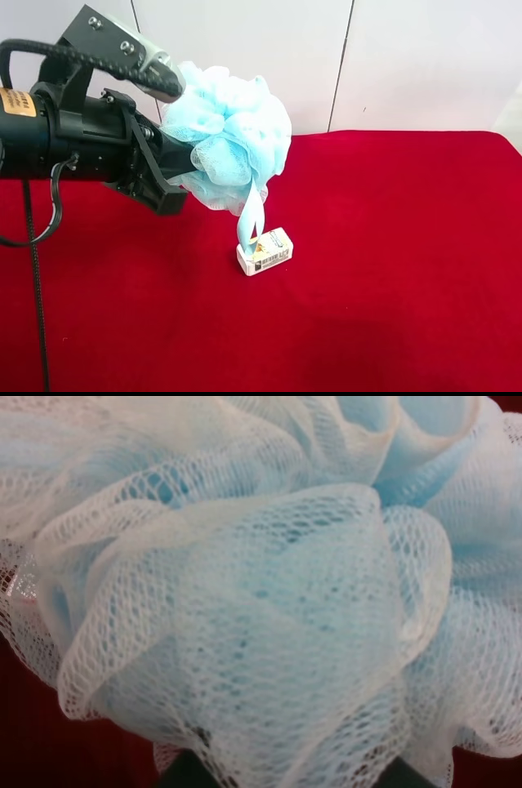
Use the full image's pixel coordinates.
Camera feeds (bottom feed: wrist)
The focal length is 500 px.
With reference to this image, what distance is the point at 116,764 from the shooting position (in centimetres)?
34.2

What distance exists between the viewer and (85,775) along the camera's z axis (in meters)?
0.339

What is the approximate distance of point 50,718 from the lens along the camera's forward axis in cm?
35.4

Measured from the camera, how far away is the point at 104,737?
0.351 metres

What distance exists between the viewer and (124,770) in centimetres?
34.0

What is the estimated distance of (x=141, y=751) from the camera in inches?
13.60

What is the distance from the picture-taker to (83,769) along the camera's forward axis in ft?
1.116
